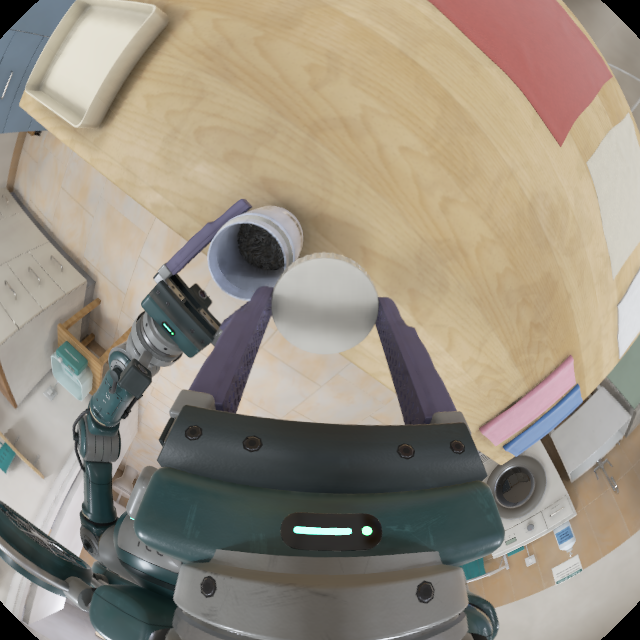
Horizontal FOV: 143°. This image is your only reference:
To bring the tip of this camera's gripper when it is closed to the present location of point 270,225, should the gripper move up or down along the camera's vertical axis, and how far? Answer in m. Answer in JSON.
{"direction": "up", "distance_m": 0.059}

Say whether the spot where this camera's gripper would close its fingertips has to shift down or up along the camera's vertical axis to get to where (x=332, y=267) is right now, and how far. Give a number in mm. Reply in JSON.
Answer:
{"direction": "up", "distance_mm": 19}

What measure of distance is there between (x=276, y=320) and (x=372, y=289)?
63mm

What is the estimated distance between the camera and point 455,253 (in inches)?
10.52

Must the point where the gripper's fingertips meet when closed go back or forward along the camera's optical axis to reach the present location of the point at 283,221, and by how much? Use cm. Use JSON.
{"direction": "forward", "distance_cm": 3.0}

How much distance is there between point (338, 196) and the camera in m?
0.24

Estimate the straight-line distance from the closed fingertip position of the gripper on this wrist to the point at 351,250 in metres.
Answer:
0.13

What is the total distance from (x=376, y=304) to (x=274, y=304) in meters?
0.06

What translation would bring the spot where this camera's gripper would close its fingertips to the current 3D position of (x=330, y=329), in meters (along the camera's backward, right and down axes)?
(0.003, 0.003, 0.017)

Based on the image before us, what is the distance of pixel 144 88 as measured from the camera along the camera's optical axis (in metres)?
0.16

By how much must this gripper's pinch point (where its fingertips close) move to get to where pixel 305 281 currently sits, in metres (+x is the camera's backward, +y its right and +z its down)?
(0.018, -0.012, -0.011)

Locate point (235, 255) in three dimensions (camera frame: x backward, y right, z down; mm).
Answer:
(-244, -85, -65)

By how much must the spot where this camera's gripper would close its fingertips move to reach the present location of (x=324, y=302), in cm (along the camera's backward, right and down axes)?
(1.2, -0.1, 0.1)

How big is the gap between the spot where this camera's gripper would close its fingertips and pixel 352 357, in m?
0.19

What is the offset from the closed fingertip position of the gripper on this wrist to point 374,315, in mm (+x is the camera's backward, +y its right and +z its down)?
(8, 31, 8)

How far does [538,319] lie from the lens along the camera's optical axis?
30.6 centimetres

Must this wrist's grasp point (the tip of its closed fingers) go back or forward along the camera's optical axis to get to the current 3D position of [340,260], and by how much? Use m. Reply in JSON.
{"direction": "back", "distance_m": 0.025}

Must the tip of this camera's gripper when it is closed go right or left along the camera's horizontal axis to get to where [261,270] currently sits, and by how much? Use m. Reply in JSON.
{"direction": "left", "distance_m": 0.066}

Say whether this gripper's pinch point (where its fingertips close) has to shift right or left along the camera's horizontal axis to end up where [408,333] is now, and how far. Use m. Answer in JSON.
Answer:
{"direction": "right", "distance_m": 0.042}

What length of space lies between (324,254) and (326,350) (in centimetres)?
6.5
